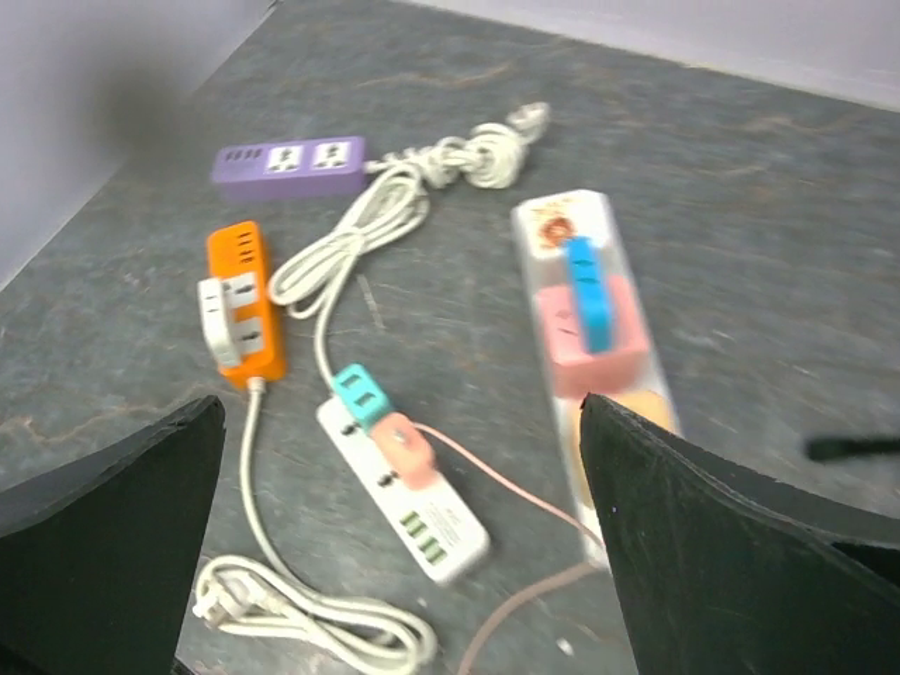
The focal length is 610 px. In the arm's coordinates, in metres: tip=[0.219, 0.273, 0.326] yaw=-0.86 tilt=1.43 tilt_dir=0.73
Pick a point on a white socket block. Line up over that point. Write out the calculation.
White socket block: at (428, 513)
Spot straight below the gripper: (490, 596)
Offset right in the image ≈ -0.036 m
Offset up in the image ≈ 0.050 m
Image right, in the arm's axes = (cos(yaw), sin(yaw)) = (cos(-0.86), sin(-0.86)) = (0.652, -0.758)
Image up, in the arm's axes = (-sin(yaw), cos(yaw)) = (0.758, 0.652)
Move = offset right * image right + offset up * image up = -0.036 * (0.652, -0.758) + 0.050 * (0.758, 0.652) = (0.014, 0.060) m
Target = tip + move = (0.219, 0.273) + (0.014, 0.060) = (0.233, 0.333) m
Length of the move = sqrt(0.014^2 + 0.060^2) = 0.062 m
Lined up already (within 0.02 m)? 0.062 >= 0.02, so no
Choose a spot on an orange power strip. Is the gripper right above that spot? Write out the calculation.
Orange power strip: at (236, 256)
Spot straight below the gripper: (490, 596)
Offset right in the image ≈ -0.207 m
Offset up in the image ≈ 0.292 m
Image right, in the arm's axes = (cos(yaw), sin(yaw)) = (cos(-0.86), sin(-0.86)) = (0.652, -0.758)
Image up, in the arm's axes = (-sin(yaw), cos(yaw)) = (0.758, 0.652)
Move = offset right * image right + offset up * image up = -0.207 * (0.652, -0.758) + 0.292 * (0.758, 0.652) = (0.086, 0.347) m
Target = tip + move = (0.219, 0.273) + (0.086, 0.347) = (0.305, 0.620) m
Length of the move = sqrt(0.086^2 + 0.347^2) = 0.357 m
Lined up (within 0.02 m)? 0.357 >= 0.02, so no
